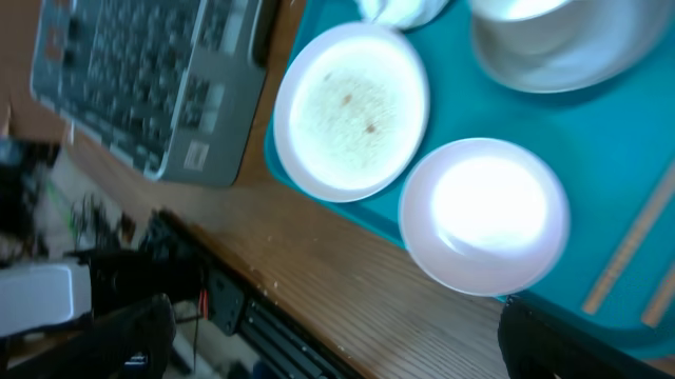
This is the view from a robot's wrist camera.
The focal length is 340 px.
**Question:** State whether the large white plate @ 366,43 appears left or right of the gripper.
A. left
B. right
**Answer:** B

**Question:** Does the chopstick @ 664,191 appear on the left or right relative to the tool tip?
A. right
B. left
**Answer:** A

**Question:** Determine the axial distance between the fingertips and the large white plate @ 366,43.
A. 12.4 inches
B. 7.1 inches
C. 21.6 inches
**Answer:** A

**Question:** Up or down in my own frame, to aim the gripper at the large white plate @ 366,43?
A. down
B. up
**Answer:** B

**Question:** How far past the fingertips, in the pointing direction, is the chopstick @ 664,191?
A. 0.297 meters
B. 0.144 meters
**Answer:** B

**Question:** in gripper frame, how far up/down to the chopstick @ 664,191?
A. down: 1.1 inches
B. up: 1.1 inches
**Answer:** A

